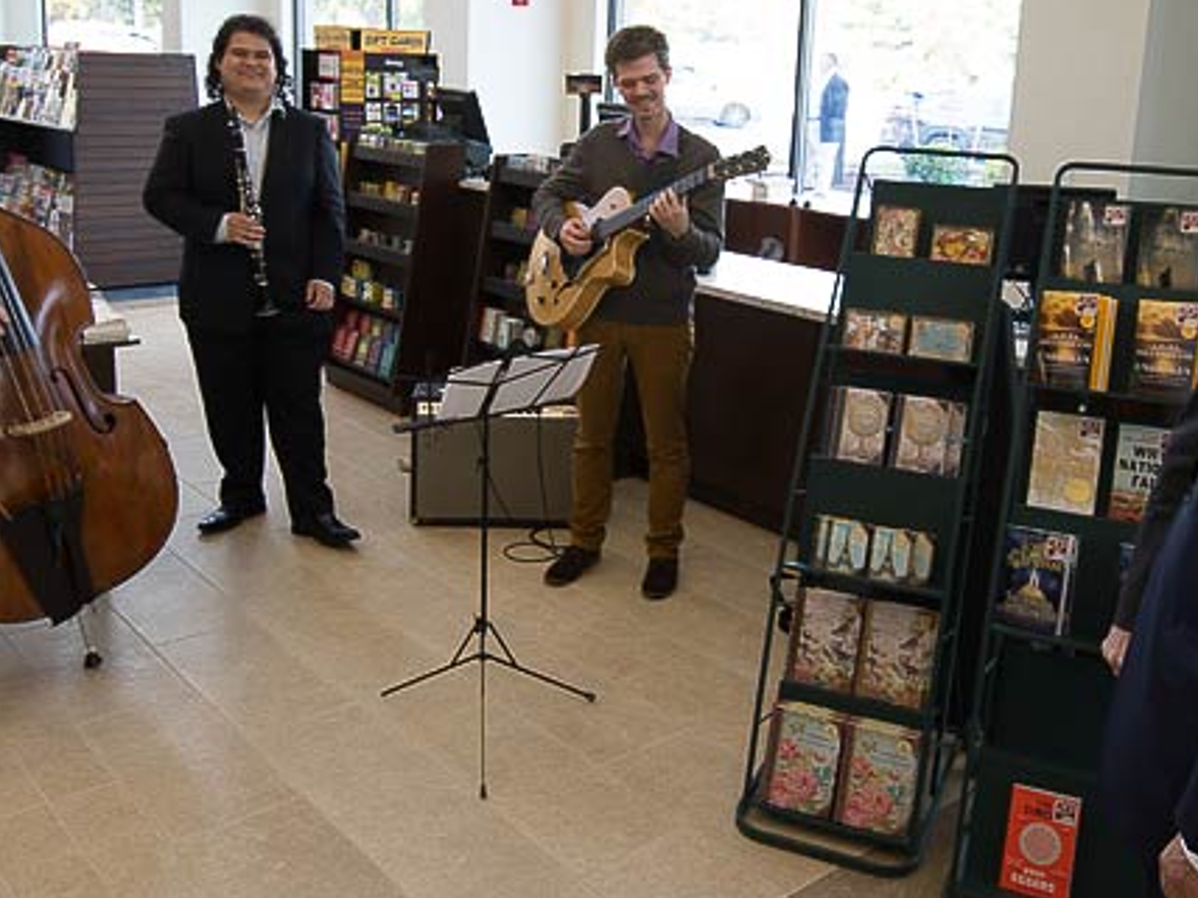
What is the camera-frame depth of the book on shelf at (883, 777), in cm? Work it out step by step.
Edge pixels: (893, 723), (872, 835)
Physical size across the view ≈ 25.3 cm
Apparent size = √((893 - 872)² + (835 - 723)²) = 114 px
Focal length ≈ 1330 px
Distance = focal length × physical size / apparent size = 1330 × 25.3 / 114 = 295.2 cm
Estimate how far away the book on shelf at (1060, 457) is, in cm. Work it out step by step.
Edge pixels: (1072, 413), (1060, 513)
Physical size across the view ≈ 21.2 cm
Apparent size = √((1072 - 1060)² + (513 - 413)²) = 101 px
Distance = focal length × physical size / apparent size = 1330 × 21.2 / 101 = 279.2 cm
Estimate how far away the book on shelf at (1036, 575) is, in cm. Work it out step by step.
Edge pixels: (1044, 529), (1027, 629)
Physical size across the view ≈ 21.3 cm
Apparent size = √((1044 - 1027)² + (629 - 529)²) = 101 px
Distance = focal length × physical size / apparent size = 1330 × 21.3 / 101 = 280.5 cm
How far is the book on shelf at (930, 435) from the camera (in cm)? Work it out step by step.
Edge pixels: (930, 396), (930, 474)
Physical size across the view ≈ 17.7 cm
Apparent size = 474 - 396 = 78 px
Distance = focal length × physical size / apparent size = 1330 × 17.7 / 78 = 301.8 cm
